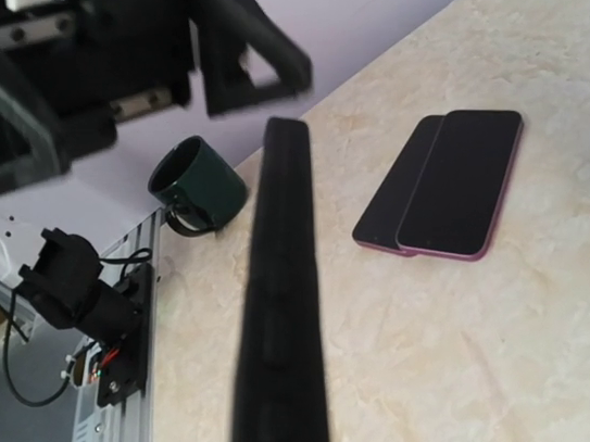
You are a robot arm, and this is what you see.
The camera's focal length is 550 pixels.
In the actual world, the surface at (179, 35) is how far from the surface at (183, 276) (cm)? It's about 42.9 cm.
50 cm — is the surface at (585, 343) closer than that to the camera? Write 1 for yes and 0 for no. 1
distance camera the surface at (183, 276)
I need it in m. The depth is 0.640 m.
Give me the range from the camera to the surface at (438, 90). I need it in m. The depth is 0.548 m.
